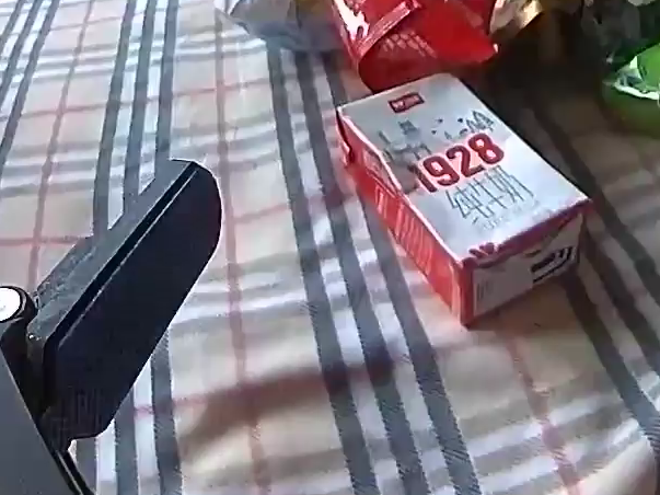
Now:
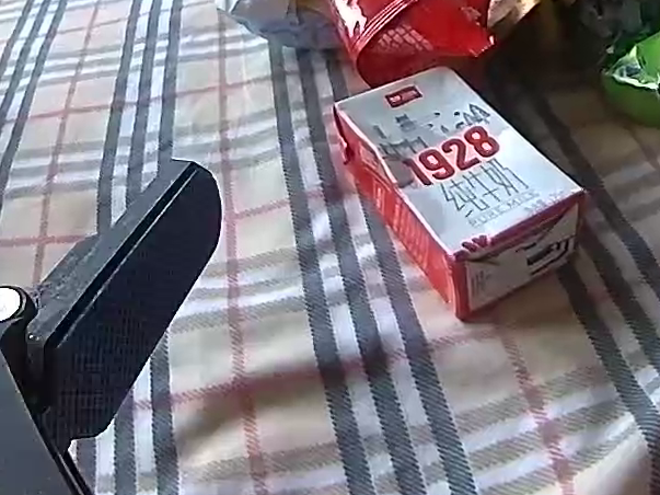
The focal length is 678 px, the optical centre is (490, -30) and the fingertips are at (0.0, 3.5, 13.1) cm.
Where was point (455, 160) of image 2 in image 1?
[460, 166]
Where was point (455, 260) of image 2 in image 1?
[463, 266]
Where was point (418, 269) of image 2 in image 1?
[421, 275]
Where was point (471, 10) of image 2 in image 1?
[475, 17]
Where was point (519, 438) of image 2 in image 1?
[524, 444]
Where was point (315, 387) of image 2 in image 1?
[319, 392]
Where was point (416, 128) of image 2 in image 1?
[420, 134]
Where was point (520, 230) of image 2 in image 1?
[526, 237]
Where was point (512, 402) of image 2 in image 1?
[517, 408]
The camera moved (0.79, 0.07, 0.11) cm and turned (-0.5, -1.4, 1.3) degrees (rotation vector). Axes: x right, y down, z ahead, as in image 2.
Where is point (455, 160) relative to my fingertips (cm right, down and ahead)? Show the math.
Match in image 1: (460, 166)
Lens distortion: small
Corrected for the turn = (460, 166) rotated by (0.5, 1.4, -1.3) degrees = (481, 160)
Shift in x = 481 - 455 = 26 px
Pixels from centre = 481 - 490 = -9 px
Depth = (focal length * move right - pixels from centre * move ahead) / shift = (678 * 0.79 - (-9) * 0.11) / 26 = (535.62 - (-0.99)) / 26 = 536.61 / 26 = 20.6 cm
Right of the camera: about -1.1 cm
Down from the camera: about 6.0 cm
Offset = (right, down, depth) - fingertips = (-1.1, 6.0, 20.6) - (0.0, 3.5, 13.1) = (-1.1, 2.5, 7.5) cm
Between the fingers? no
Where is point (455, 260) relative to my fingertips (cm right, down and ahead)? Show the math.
Match in image 1: (463, 266)
Lens distortion: large, but it mostly cancels out here
Corrected for the turn = (463, 266) rotated by (0.5, 1.4, -1.3) degrees = (486, 259)
Shift in x = 486 - 455 = 31 px
Pixels from centre = 486 - 490 = -4 px
Depth = (focal length * move right - pixels from centre * move ahead) / shift = (678 * 0.79 - (-4) * 0.11) / 31 = (535.62 - (-0.44)) / 31 = 536.06 / 31 = 17.3 cm
Right of the camera: about -0.9 cm
Down from the camera: about 7.9 cm
Offset = (right, down, depth) - fingertips = (-0.9, 7.9, 17.3) - (0.0, 3.5, 13.1) = (-0.9, 4.4, 4.2) cm
Between the fingers? no
